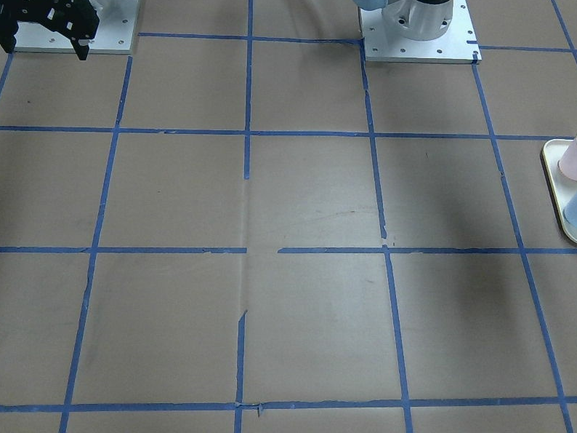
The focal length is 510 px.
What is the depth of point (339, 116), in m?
1.00
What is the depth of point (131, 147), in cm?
94.3
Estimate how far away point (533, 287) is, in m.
0.84
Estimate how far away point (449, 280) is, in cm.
84.1
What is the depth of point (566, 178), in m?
0.94
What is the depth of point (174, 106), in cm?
99.2
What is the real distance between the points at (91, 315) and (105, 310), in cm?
2.0
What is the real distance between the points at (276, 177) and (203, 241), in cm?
17.6
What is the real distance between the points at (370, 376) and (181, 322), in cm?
30.0
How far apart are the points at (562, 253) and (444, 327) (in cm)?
26.1
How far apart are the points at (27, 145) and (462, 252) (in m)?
0.81
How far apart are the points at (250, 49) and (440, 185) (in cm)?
48.4
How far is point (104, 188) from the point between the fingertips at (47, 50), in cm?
32.4
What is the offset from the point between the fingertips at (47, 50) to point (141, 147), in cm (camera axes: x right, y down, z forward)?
2.7, 10.3, 31.5
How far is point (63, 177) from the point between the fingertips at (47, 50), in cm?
33.5
